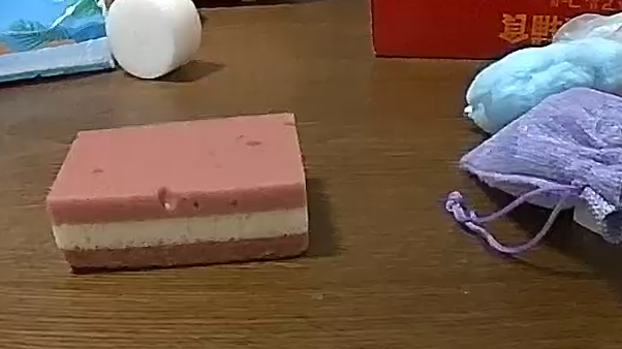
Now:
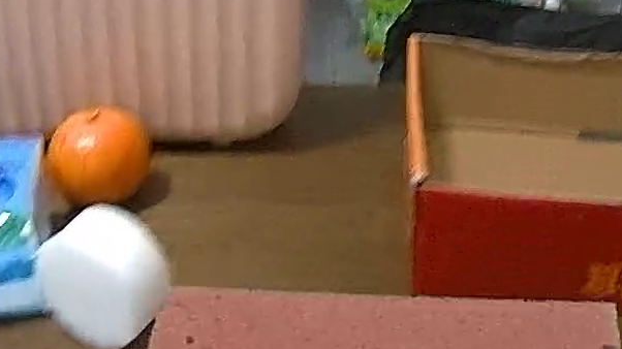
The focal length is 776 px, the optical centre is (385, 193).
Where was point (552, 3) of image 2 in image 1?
out of view
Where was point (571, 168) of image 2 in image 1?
hidden
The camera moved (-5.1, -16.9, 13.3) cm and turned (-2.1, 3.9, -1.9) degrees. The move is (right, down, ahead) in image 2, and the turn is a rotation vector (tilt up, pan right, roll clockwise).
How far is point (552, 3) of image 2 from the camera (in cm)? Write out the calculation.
In image 1: out of view, so can't triangulate
Estimated depth ≈ 206.0 cm
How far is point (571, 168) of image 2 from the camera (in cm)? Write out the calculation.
In image 1: hidden, so can't triangulate
Estimated depth ≈ 53.3 cm
